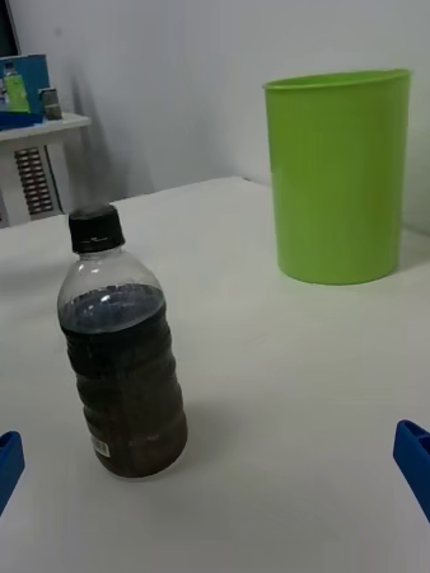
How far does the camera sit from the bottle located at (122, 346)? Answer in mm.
I'd estimate 298 mm.
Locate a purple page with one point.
The camera can't see the purple page from here.
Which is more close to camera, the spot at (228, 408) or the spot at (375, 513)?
The spot at (375, 513) is closer to the camera.
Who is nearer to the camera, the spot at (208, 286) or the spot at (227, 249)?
Going with the spot at (208, 286).
